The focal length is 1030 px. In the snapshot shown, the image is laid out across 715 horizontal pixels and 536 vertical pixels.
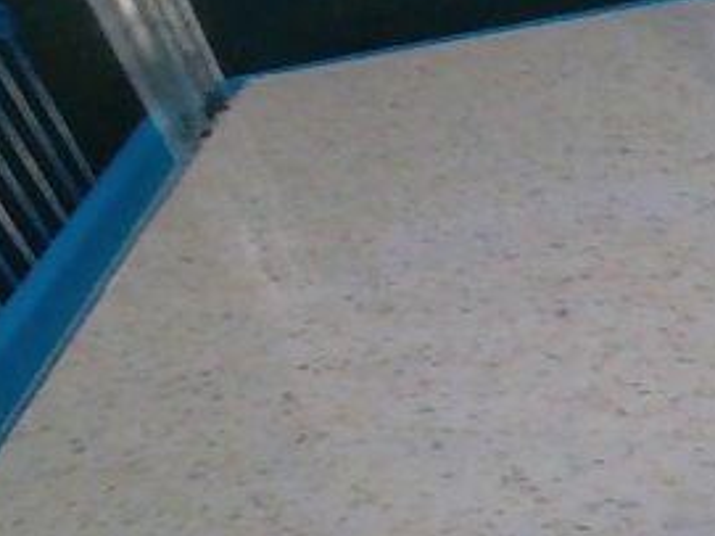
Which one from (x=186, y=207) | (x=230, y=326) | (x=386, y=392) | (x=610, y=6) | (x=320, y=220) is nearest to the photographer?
(x=386, y=392)

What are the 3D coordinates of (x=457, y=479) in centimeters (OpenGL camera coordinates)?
(3.1, -6.6, -31.6)

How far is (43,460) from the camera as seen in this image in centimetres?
40.2

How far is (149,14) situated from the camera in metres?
0.643

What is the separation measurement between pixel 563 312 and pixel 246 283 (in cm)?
15.1

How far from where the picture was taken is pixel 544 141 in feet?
1.526

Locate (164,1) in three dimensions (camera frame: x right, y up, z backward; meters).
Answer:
(-0.111, 0.154, -0.648)

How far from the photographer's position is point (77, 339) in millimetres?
467

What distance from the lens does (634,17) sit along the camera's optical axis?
21.10 inches

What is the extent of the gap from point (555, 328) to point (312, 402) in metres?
0.091

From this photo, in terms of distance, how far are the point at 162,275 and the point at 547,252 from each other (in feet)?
0.609

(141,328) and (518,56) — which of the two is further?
(518,56)

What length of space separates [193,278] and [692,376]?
24.1 cm

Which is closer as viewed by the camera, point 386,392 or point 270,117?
point 386,392

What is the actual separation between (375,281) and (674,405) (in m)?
0.150

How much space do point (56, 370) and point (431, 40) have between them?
0.994 feet

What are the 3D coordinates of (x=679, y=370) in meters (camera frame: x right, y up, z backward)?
(0.103, -0.032, -0.319)

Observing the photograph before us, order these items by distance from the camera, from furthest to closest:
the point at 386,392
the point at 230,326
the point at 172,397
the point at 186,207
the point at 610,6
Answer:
the point at 610,6 → the point at 186,207 → the point at 230,326 → the point at 172,397 → the point at 386,392

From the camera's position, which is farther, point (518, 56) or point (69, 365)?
point (518, 56)

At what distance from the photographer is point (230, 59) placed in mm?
676

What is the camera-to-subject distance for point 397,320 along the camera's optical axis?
395mm

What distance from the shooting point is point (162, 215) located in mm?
537

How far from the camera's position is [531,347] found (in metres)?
0.354
